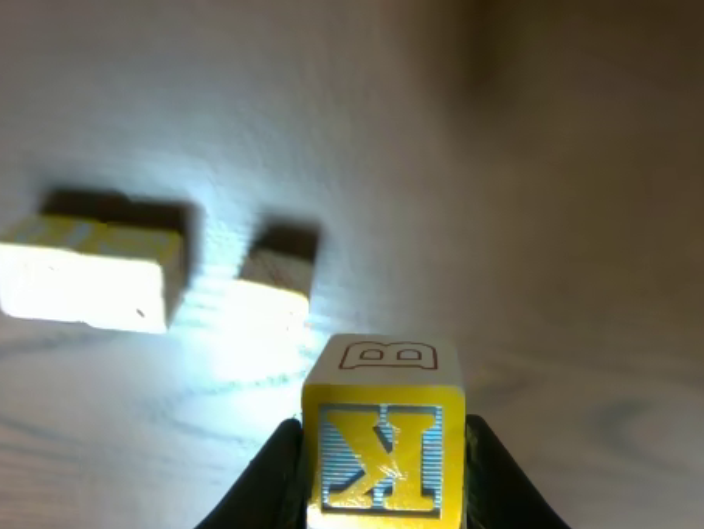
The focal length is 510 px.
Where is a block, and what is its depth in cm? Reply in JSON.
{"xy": [81, 270], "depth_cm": 18.4}
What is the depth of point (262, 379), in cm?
24.8
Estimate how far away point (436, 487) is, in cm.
9.3
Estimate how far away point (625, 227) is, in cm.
22.1
